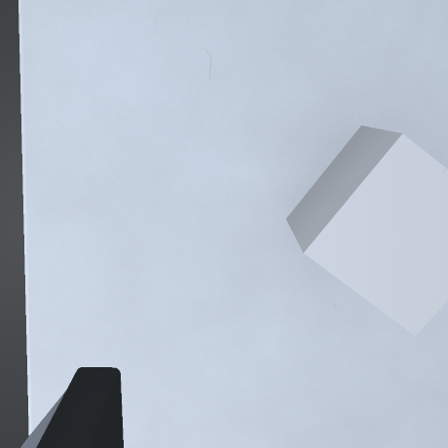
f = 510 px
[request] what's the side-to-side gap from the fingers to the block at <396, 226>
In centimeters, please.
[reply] Right by 3.5 cm.
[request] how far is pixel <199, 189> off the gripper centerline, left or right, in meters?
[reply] Left by 0.025 m.
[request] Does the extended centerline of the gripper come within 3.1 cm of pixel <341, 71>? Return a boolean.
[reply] False
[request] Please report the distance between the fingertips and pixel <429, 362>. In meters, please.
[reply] ~0.132 m.
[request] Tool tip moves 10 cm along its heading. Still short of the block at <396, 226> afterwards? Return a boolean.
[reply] False
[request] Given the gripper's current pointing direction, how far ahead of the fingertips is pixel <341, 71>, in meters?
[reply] ~0.104 m.
